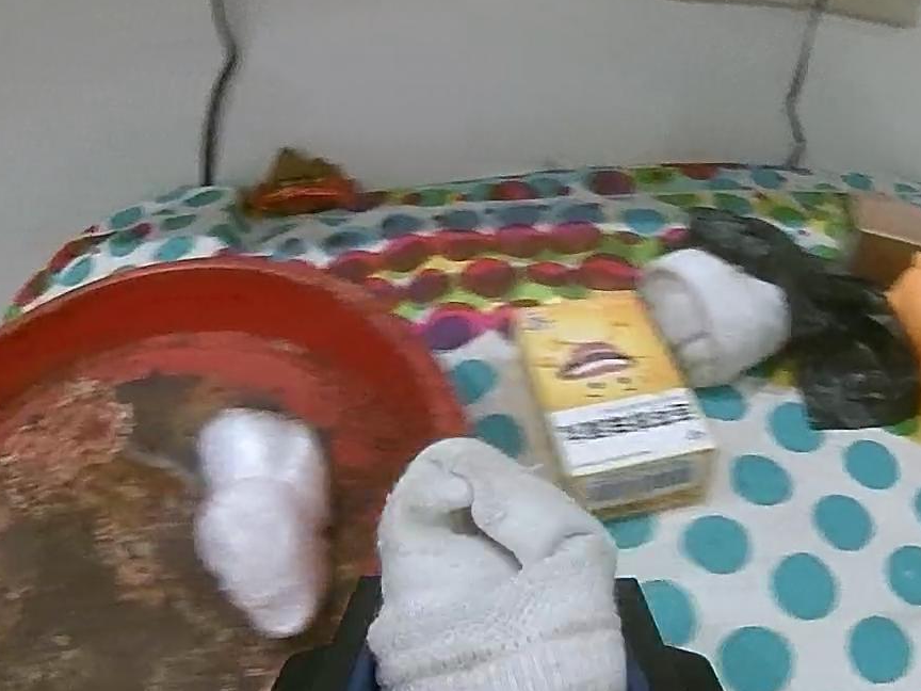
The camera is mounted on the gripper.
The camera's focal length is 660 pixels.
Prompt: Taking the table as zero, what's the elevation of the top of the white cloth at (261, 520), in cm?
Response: Roughly 4cm.

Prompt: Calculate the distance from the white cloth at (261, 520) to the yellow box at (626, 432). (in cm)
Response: Roughly 12cm.

